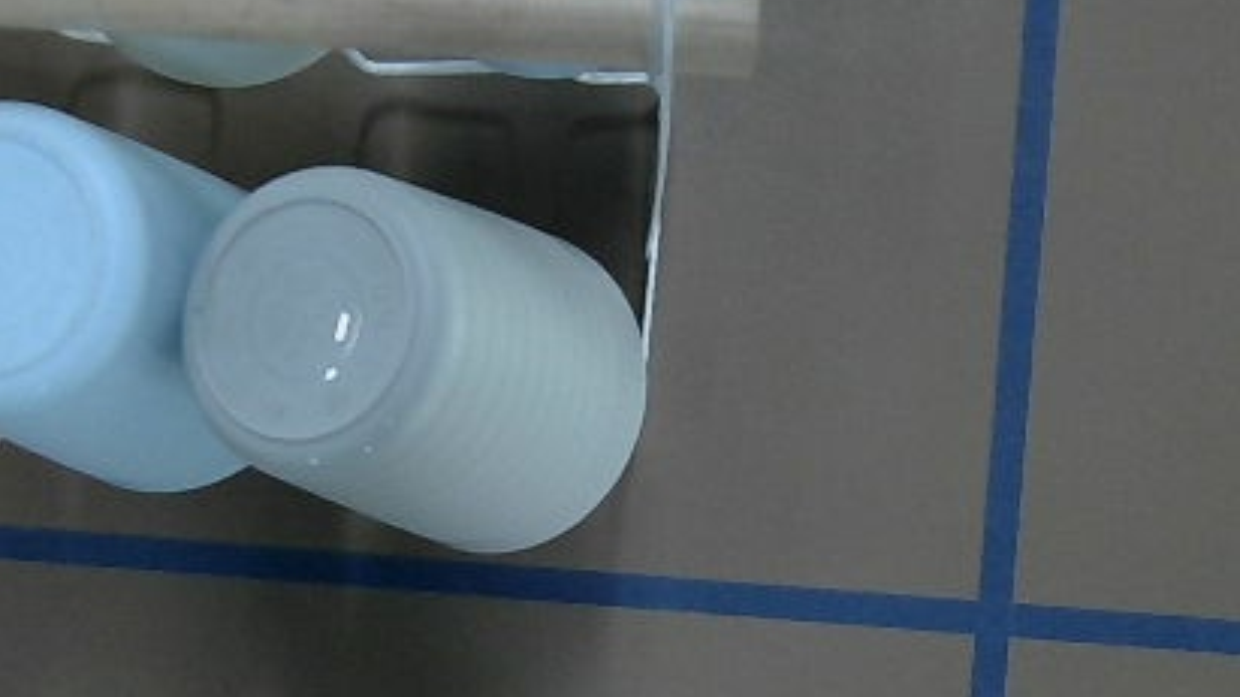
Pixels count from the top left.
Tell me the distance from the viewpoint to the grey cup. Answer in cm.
24.1 centimetres
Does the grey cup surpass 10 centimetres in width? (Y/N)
N
